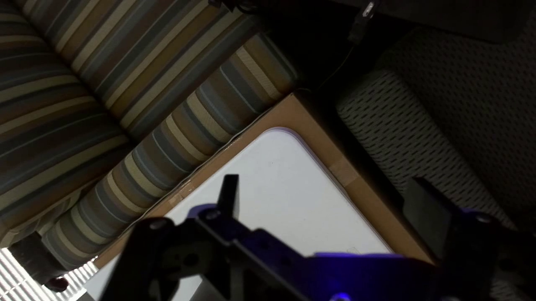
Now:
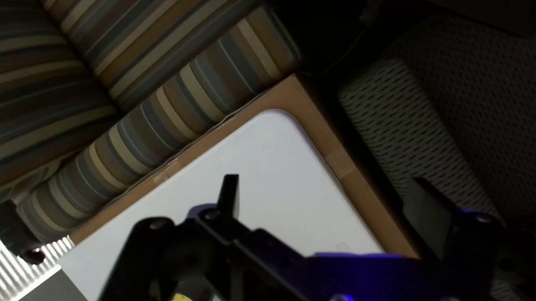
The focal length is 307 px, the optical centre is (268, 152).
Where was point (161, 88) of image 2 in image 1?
[170, 116]
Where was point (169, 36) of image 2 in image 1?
[173, 66]
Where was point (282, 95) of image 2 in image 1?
[284, 113]
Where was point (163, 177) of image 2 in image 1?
[178, 198]
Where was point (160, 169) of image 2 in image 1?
[175, 191]
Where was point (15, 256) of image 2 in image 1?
[40, 285]
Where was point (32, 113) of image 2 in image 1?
[52, 149]
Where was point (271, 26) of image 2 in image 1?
[267, 51]
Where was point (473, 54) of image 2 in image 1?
[461, 57]
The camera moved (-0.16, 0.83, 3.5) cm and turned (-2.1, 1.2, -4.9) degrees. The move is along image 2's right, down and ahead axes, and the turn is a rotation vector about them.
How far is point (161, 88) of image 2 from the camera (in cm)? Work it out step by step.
In image 1: (170, 116)
Lens distortion: small
Without the rotation = (170, 116) rotated by (2.1, -1.2, 4.9) degrees = (166, 96)
Parallax in y = 96 - 88 = 8 px, too small to triangulate
Depth by eye ≈ 60.0 cm
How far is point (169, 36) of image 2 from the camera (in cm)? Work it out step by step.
In image 1: (173, 66)
Lens distortion: small
Without the rotation = (173, 66) rotated by (2.1, -1.2, 4.9) degrees = (173, 45)
Parallax in y = 45 - 36 = 9 px, too small to triangulate
Depth by eye ≈ 71.9 cm
